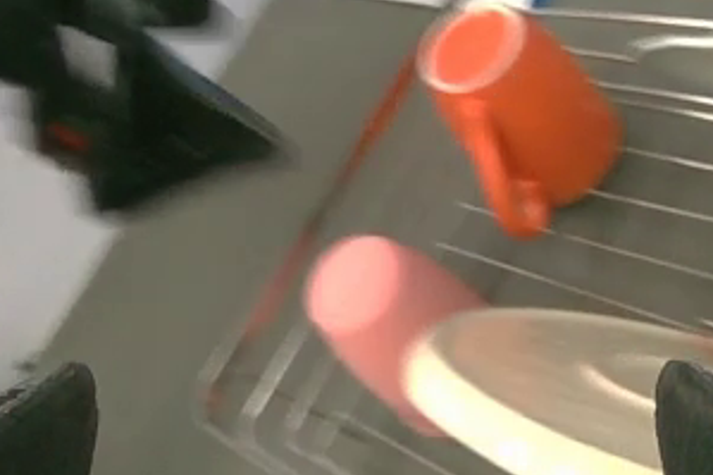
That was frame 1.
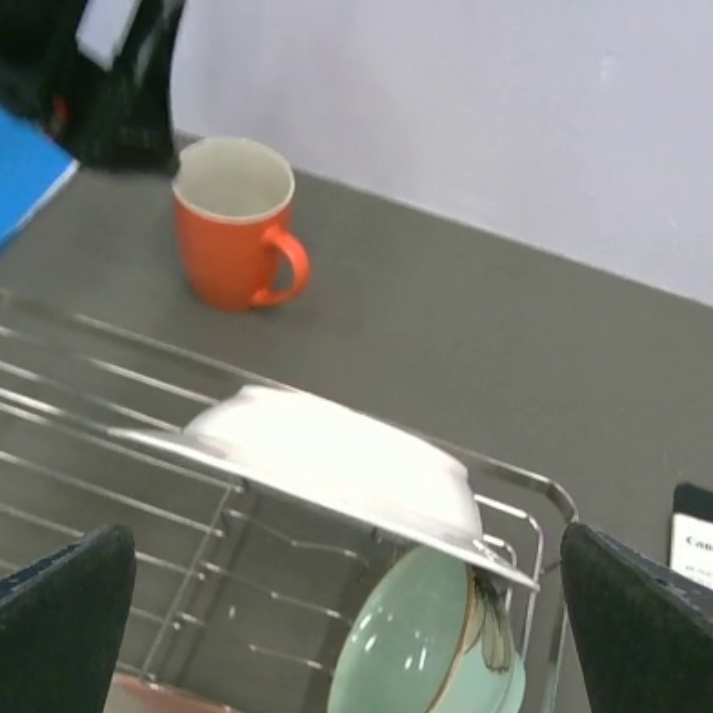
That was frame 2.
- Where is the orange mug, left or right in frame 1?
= right
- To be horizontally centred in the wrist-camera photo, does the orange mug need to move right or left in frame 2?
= right
